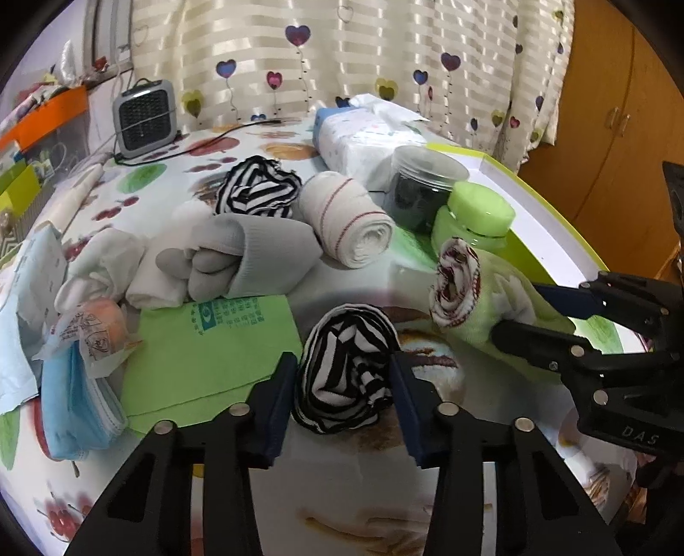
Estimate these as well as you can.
Question: The green sheet at 205,341 or the white roll at 346,218: which one is nearer the camera?
Answer: The green sheet.

Question: Of the bench at 364,470 and the point at 481,172, which one is farther from the camera?
Answer: The point at 481,172.

Question: Find the distance between the bench at 364,470 and the white roll at 346,218. (Unit: inches)
Answer: 5.5 inches.

Question: Estimate the camera's range to the point at 381,146. (Unit: inches)
Answer: 8.5 inches.

Question: how far away is the point at 542,184 from the camera in this shot
(Unit: inches)
Answer: 30.0 inches.

Question: How far is the point at 301,202 from me, looking through this camera, in inches?
Answer: 7.3 inches.

Question: what depth is the point at 479,158 at
(Unit: inches)
Answer: 13.8 inches.

